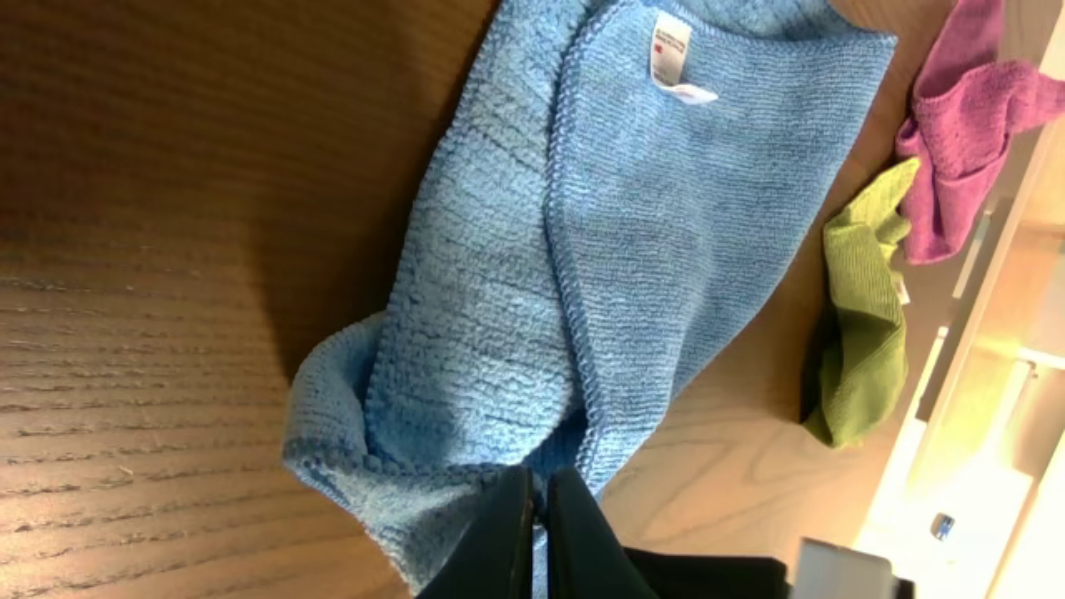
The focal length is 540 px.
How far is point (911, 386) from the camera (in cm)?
77.8
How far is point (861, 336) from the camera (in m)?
0.371
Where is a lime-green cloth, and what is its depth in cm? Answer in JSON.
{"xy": [862, 351], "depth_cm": 36.4}
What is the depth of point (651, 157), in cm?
18.6
